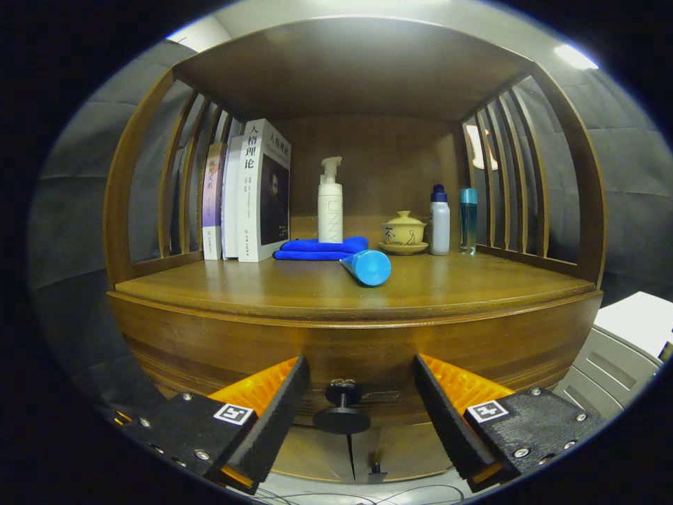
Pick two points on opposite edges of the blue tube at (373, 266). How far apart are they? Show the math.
Physical size ≈ 3.6 cm
Edge pixels: (352, 275), (390, 260)
Apparent size = sqrt((390 - 352)^2 + (275 - 260)^2) = 41 px
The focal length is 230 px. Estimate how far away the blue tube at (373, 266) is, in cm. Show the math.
Depth = focal length * physical size / apparent size = 230 * 3.6 / 41 = 20.2 cm
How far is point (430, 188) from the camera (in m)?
0.470
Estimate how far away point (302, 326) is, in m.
0.140
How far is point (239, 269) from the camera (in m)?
0.267
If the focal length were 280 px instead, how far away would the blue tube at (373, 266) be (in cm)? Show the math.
Depth = focal length * physical size / apparent size = 280 * 3.6 / 41 = 24.6 cm
